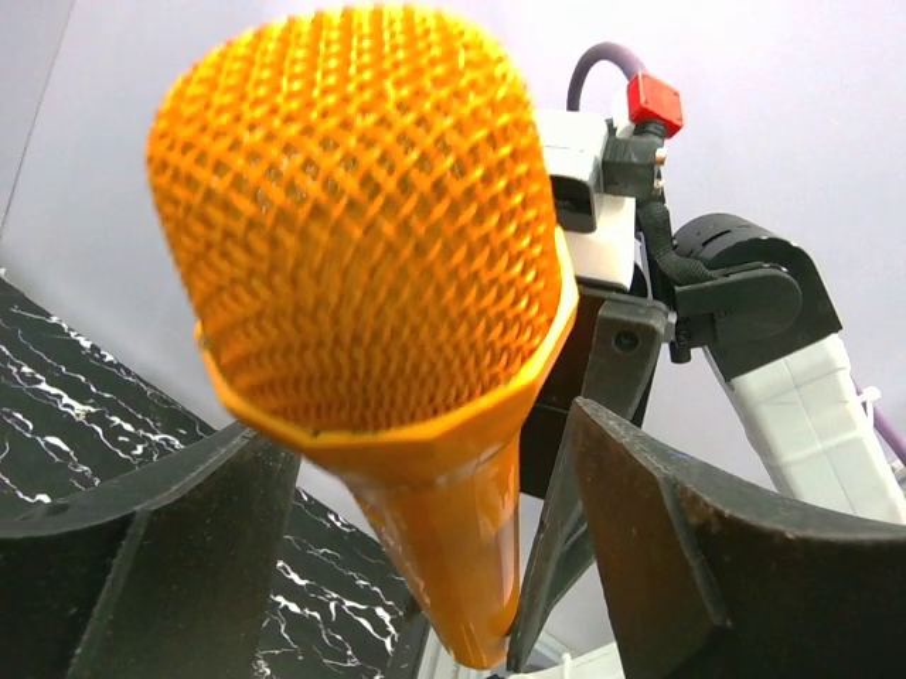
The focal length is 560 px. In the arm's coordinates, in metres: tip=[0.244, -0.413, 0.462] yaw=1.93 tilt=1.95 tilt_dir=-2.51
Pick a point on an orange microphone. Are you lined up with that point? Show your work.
Orange microphone: pixel (350, 184)
Going straight down, the gripper lands: below the picture
Gap right in the picture: about -0.043 m
Gap up in the picture: about -0.084 m (as if seen from straight overhead; perspective puts the point's pixel above the landing spot)
Picture right, in the arm's axes = (cos(yaw), sin(yaw)) = (cos(1.93), sin(1.93)) = (-0.352, 0.936)
Picture up, in the arm's axes = (-sin(yaw), cos(yaw)) = (-0.936, -0.352)
Move = gap right * picture right + gap up * picture up = -0.043 * (-0.352, 0.936) + (-0.084) * (-0.936, -0.352) = (0.094, -0.011) m
New position = tip + move = (0.244, -0.413) + (0.094, -0.011) = (0.338, -0.424) m
Length of the move = sqrt(0.094^2 + (-0.011)^2) = 0.095 m
Lined up (within 0.02 m)? 0.095 >= 0.02, so no
